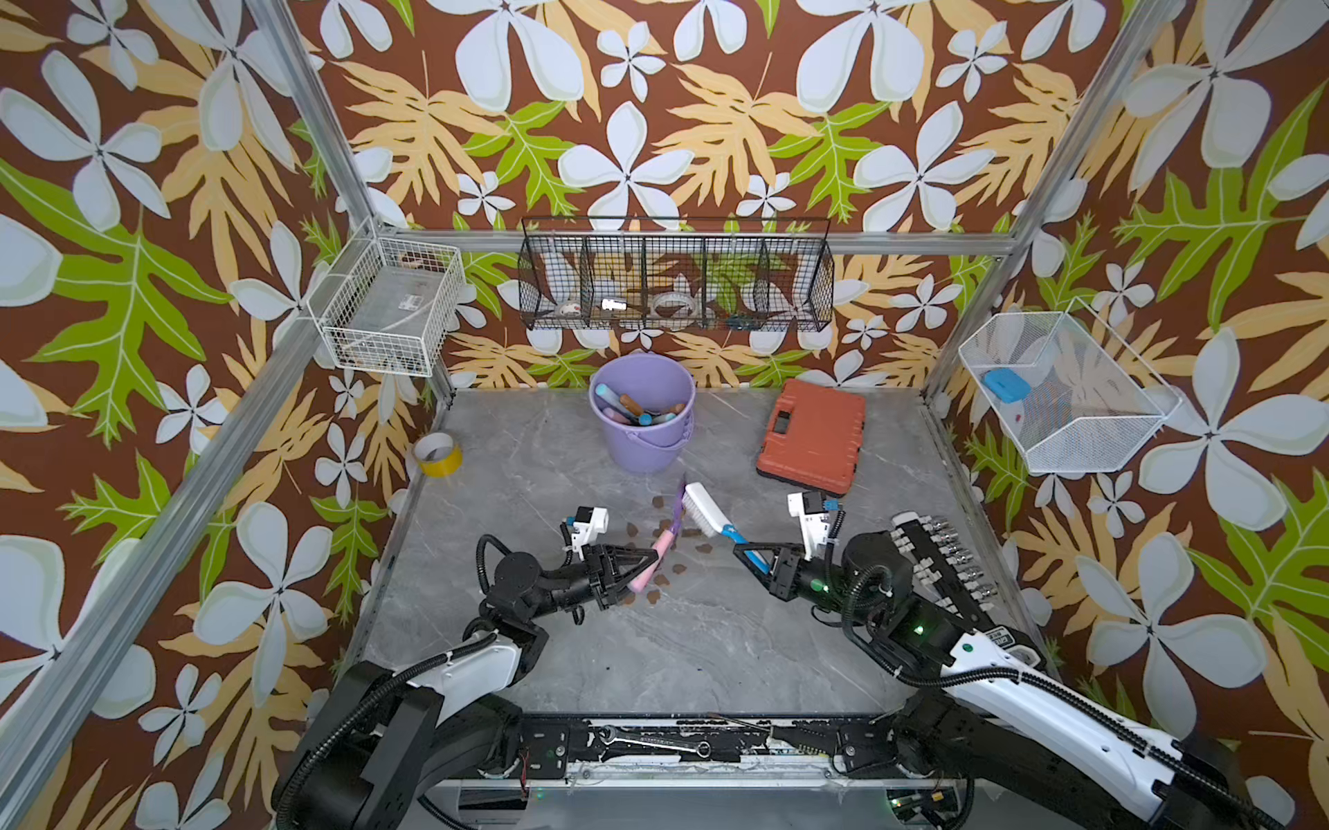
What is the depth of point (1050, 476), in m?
0.874
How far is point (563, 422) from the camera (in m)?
1.176
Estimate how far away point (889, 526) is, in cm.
99.6
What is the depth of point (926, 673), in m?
0.561
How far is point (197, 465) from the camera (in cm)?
58.4
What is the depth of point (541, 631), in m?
0.672
